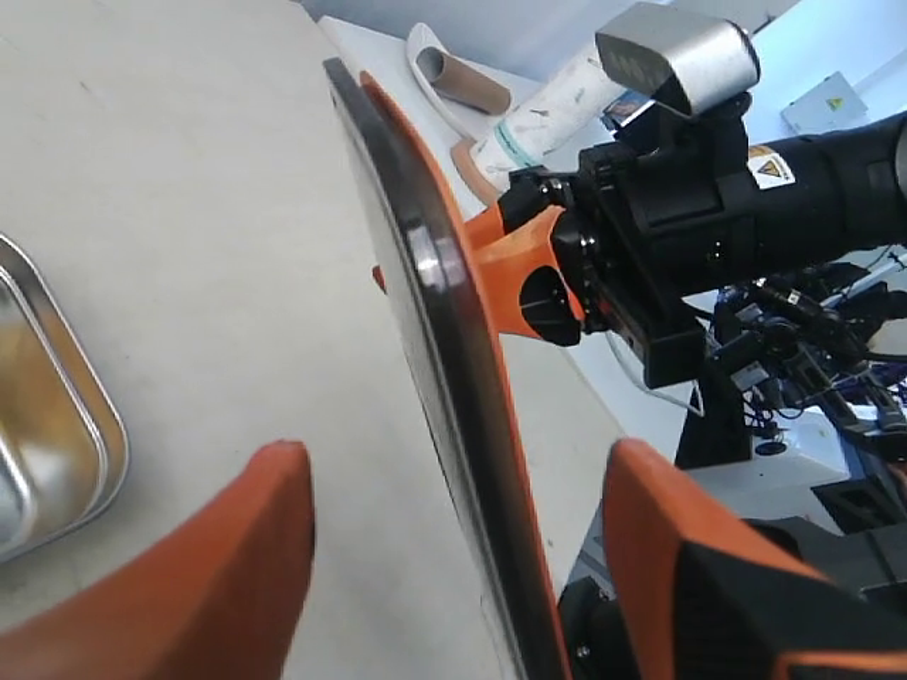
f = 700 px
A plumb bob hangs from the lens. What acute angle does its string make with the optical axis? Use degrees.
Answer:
63
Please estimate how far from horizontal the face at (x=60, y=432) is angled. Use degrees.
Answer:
88
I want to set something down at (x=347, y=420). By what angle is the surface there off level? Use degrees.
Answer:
0
